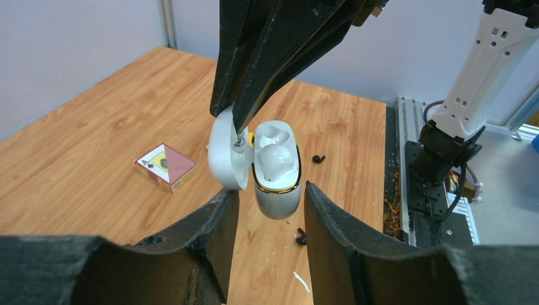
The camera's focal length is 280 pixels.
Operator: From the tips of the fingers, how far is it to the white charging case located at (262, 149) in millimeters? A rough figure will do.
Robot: 27 mm
